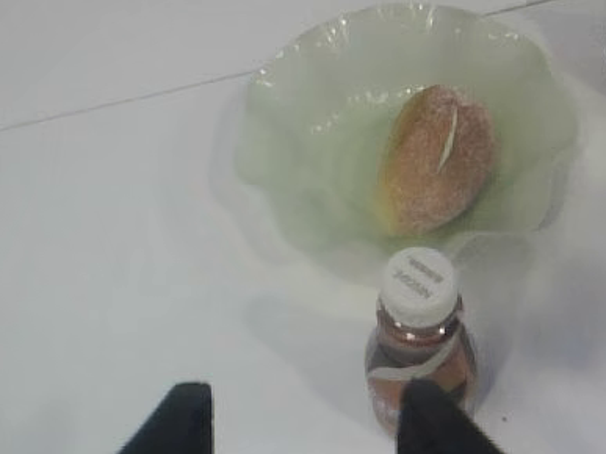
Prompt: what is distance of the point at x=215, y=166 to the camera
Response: 57.0 cm

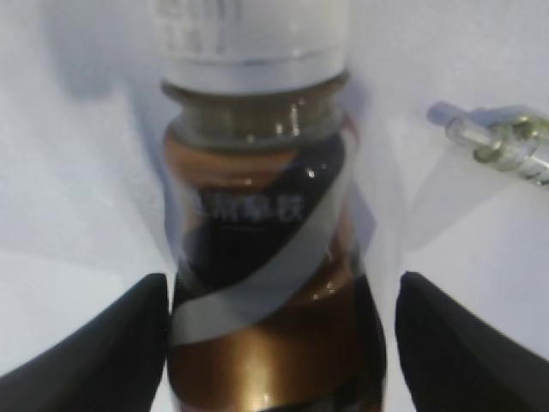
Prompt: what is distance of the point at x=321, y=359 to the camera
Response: 8.0 cm

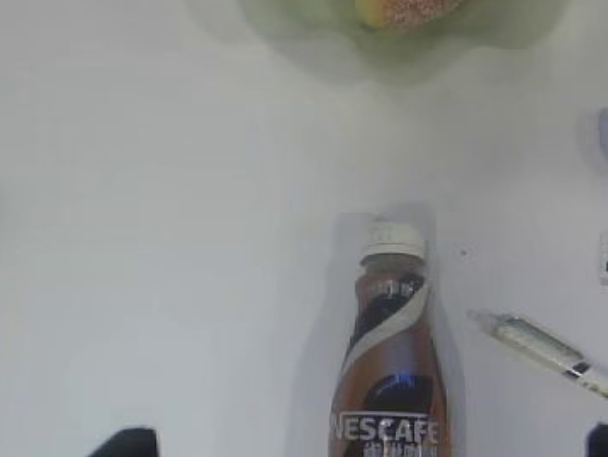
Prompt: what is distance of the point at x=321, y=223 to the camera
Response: 44.6 cm

